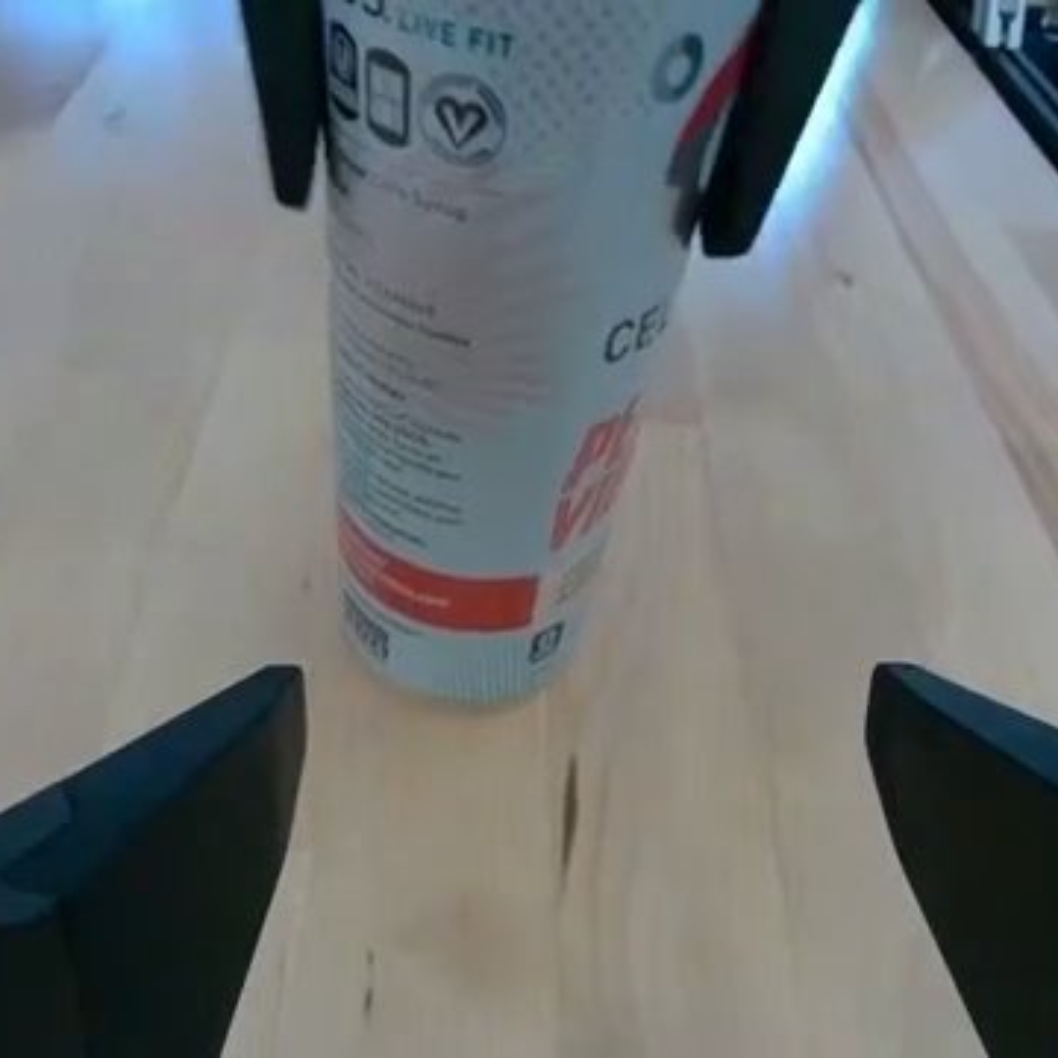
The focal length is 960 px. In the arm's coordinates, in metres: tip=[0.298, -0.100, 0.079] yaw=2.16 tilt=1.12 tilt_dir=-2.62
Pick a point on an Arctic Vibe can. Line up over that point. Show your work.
Arctic Vibe can: pixel (527, 113)
Spot straight below the gripper: (487, 973)
Gap right in the image ~ -0.012 m, ignoring height (the point only appears right of the landing spot because of the viewpoint)
Gap up in the image ~ 0.045 m
Image right, in the arm's axes = (cos(yaw), sin(yaw)) = (cos(2.16), sin(2.16)) = (-0.556, 0.831)
Image up, in the arm's axes = (-sin(yaw), cos(yaw)) = (-0.831, -0.556)
Move = gap right * image right + gap up * image up = -0.012 * (-0.556, 0.831) + 0.045 * (-0.831, -0.556) = (-0.031, -0.035) m
New position = tip + move = (0.298, -0.100) + (-0.031, -0.035) = (0.267, -0.135) m
Length of the move = sqrt((-0.031)**2 + (-0.035)**2) = 0.047 m
Lined up before the move (within 0.02 m)? 0.047 >= 0.02, so no
